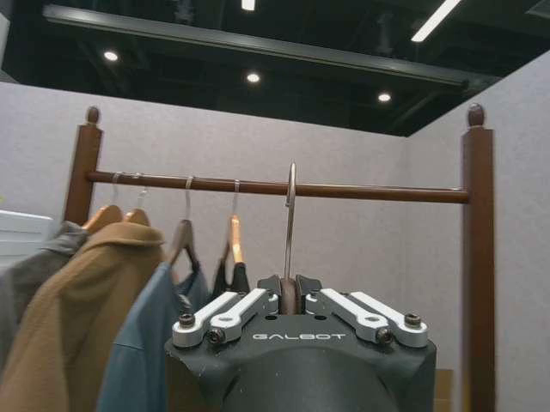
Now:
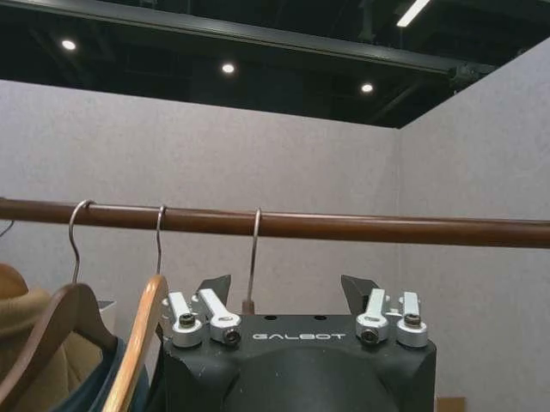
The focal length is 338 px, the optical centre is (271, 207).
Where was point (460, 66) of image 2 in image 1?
[473, 78]
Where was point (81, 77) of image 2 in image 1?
[118, 85]
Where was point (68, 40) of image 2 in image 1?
[110, 52]
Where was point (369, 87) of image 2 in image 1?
[387, 97]
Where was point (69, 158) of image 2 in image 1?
[120, 157]
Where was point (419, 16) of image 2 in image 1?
[435, 32]
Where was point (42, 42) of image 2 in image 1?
[88, 54]
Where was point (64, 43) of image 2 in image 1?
[107, 54]
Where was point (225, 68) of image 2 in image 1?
[250, 77]
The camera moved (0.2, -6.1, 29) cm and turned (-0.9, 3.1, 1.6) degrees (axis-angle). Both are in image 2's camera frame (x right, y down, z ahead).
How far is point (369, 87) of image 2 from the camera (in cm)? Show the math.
Same point in image 1: (387, 97)
Lens distortion: small
Corrected for the turn = (387, 97) rotated by (0.9, -3.1, -1.6) degrees = (364, 90)
Parallax in x = 364 - 369 = -5 px, too small to triangulate
Estimated depth: about 499.2 cm
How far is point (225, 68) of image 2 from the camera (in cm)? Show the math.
Same point in image 1: (250, 77)
Lens distortion: small
Corrected for the turn = (250, 77) rotated by (0.9, -3.1, -1.6) degrees = (228, 71)
Parallax in x = 228 - 225 = 3 px, too small to triangulate
Estimated depth: about 503.3 cm
